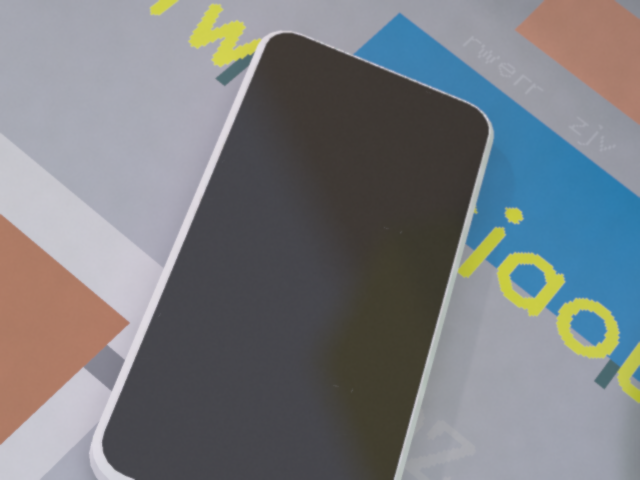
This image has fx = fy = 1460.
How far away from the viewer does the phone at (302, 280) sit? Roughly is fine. Close to 38 centimetres.
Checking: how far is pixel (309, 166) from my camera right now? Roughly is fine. Somewhere near 40 centimetres.
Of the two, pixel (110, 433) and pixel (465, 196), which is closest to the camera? The closer one is pixel (110, 433).
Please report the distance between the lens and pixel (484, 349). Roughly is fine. Roughly 39 centimetres from the viewpoint.
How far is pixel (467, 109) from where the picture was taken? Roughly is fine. About 42 centimetres from the camera.
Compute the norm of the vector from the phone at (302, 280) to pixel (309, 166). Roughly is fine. I get 4 centimetres.
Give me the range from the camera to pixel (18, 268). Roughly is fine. Roughly 36 centimetres from the viewpoint.
